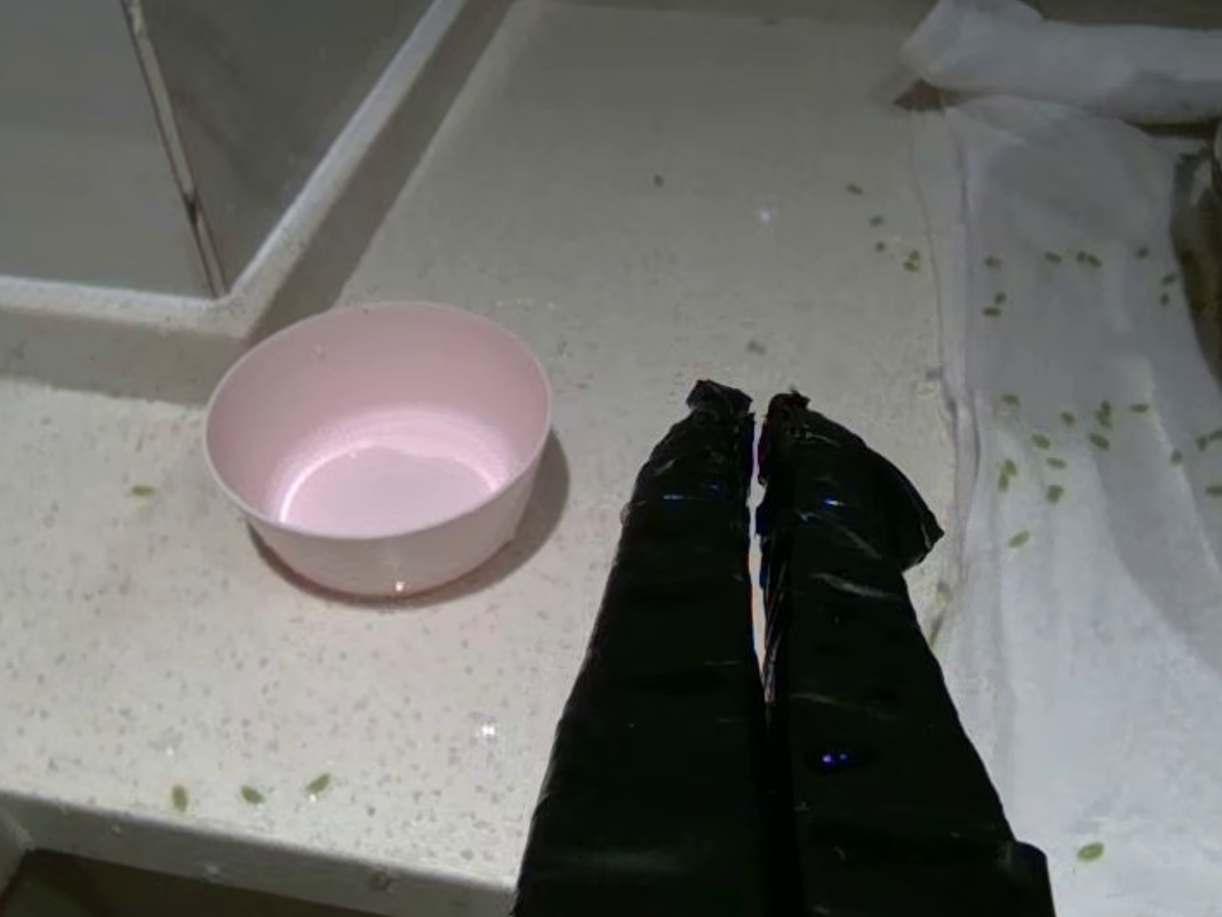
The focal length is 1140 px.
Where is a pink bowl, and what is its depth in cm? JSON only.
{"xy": [377, 422], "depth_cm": 43.9}
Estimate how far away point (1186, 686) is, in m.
0.371
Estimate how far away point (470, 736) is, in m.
0.356
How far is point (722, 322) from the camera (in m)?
0.502
